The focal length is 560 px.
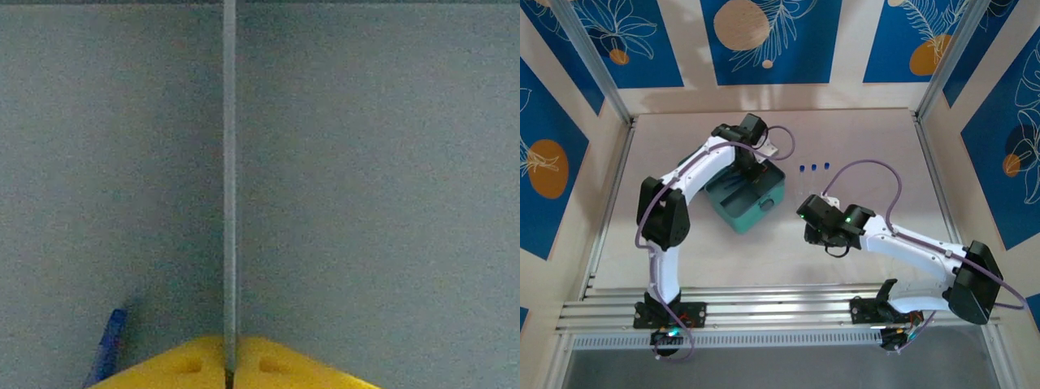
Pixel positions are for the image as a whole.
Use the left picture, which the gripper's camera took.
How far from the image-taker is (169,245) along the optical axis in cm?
10.2

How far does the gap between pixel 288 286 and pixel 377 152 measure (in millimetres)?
29

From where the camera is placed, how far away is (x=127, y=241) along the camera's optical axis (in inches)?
4.00

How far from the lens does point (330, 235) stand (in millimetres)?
102

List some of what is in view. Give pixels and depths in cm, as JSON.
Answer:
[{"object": "divided tray", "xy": [449, 247], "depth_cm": 10.3}]

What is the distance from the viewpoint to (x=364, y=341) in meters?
0.107

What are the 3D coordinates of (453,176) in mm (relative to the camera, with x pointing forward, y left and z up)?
(100, -34, 3)

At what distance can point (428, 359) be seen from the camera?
0.108 meters

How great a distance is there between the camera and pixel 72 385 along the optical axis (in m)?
0.108

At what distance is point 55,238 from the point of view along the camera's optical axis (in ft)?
0.332

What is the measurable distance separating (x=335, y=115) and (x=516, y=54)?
3.2 cm

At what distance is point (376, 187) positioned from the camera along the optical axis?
100 millimetres

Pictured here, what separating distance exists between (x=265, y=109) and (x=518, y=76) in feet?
0.142

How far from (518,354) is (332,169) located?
5.0cm

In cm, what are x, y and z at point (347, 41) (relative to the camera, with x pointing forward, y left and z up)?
(9.4, -1.5, 2.6)
